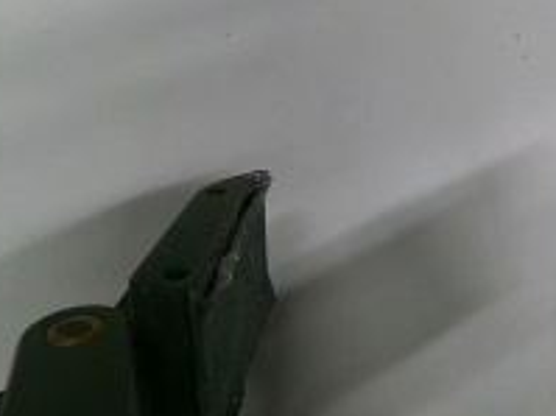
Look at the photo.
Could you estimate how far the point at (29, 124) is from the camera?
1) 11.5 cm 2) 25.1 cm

1

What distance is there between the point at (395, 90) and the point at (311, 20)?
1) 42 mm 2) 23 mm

2

